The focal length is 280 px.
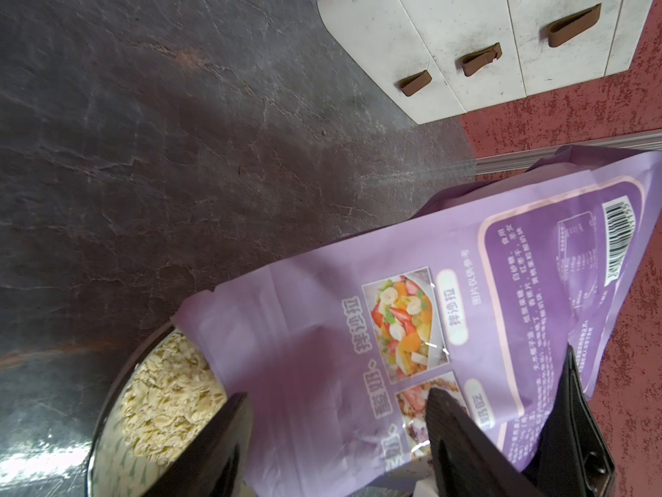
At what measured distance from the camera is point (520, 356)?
12.6cm

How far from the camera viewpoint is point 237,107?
0.21 metres

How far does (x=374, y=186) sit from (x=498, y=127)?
534 mm

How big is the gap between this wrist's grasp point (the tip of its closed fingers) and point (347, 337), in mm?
23

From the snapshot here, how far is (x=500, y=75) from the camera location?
1.073ft

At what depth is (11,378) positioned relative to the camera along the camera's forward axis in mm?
129

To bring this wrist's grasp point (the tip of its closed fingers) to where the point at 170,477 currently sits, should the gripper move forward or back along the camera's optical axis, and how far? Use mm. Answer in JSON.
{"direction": "back", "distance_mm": 33}

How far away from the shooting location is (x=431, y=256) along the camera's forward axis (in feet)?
0.39

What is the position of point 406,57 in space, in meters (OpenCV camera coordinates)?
(0.086, -0.201, 0.310)

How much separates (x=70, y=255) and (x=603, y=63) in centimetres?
49.8

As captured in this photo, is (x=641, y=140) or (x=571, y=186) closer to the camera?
(x=571, y=186)

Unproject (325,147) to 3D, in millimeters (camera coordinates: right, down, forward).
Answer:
(-6, -98, 289)

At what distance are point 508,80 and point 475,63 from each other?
71mm

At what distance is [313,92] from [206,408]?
25.9cm

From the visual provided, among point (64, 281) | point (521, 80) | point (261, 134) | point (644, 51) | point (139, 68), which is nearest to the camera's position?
point (64, 281)

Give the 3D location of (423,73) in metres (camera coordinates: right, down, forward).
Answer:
(0.113, -0.198, 0.331)

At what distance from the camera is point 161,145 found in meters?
0.17

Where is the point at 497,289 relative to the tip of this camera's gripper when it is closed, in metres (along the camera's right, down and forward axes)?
(0.072, -0.033, 0.027)

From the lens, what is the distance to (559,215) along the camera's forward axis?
125 mm

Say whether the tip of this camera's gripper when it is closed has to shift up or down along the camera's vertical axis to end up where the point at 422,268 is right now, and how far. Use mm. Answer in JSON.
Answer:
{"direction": "up", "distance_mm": 42}

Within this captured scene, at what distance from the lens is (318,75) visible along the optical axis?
0.28 m

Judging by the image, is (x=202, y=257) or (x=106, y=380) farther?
(x=202, y=257)

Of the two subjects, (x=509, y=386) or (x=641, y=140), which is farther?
(x=641, y=140)

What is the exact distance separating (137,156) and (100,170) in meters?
0.02

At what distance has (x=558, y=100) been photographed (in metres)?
0.58

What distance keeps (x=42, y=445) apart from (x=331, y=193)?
0.837 feet

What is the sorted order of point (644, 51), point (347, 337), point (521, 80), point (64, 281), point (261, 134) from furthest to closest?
point (644, 51)
point (521, 80)
point (261, 134)
point (64, 281)
point (347, 337)
